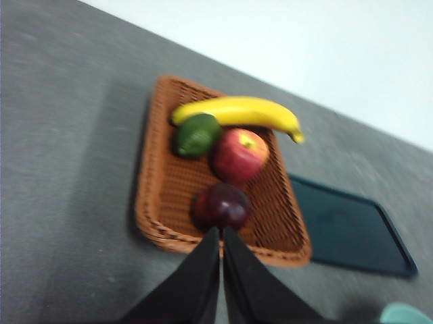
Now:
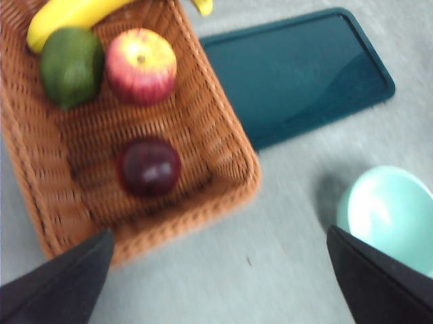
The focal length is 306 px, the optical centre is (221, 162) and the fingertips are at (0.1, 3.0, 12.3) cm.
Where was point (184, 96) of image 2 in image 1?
[256, 188]
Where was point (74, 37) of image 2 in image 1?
[210, 119]
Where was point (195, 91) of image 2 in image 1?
[268, 184]
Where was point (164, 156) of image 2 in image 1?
[243, 200]
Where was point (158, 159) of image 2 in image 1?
[239, 199]
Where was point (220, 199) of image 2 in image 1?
[274, 252]
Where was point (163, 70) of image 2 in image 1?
[258, 156]
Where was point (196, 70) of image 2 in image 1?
[275, 171]
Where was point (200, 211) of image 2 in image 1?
[257, 250]
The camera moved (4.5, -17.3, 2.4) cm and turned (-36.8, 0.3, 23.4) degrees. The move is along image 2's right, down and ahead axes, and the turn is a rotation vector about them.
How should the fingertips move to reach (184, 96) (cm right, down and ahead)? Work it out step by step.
In image 1: (256, 188)
Lens distortion: small
Corrected for the turn = (256, 188) rotated by (36.8, -0.3, -23.4) degrees = (224, -43)
Parallax in y = -43 − 96 = -139 px
Pixels from centre = -43 − 162 = -205 px
Depth = (focal length × move down − pixels from centre × move ahead) / parallax = (306 × (-17.3) − (-205) × 2.4) / (-139) = (-5293.8 − (-492)) / (-139) = -4801.8 / (-139) = 34.5 cm
Right of the camera = (x − centre x) × depth / focal length = (184 − 221) × 34.5 / 306 = -4.2 cm
Down from the camera = (y − centre y) × depth / focal length = (96 − 162) × 34.5 / 306 = -7.4 cm
From the fingertips = (right, down, depth) − fingertips = (-4.2, -7.4, 34.5) − (0.1, 3.0, 12.3) = (-4.3, -10.4, 22.2) cm
Between the fingers? no
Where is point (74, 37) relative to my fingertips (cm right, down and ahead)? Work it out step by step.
In image 1: (210, 119)
Lens distortion: small
Corrected for the turn = (210, 119) rotated by (36.8, -0.3, -23.4) degrees = (131, -120)
Parallax in y = -120 − 37 = -157 px
Pixels from centre = -120 − 162 = -282 px
Depth = (focal length × move down − pixels from centre × move ahead) / parallax = (306 × (-17.3) − (-282) × 2.4) / (-157) = (-5293.8 − (-676.8)) / (-157) = -4617 / (-157) = 29.4 cm
Right of the camera ≈ -14.0 cm
Down from the camera ≈ -11.9 cm
From the fingertips = (right, down, depth) − fingertips = (-14.0, -11.9, 29.4) − (0.1, 3.0, 12.3) = (-14.1, -14.9, 17.1) cm
Between the fingers? no
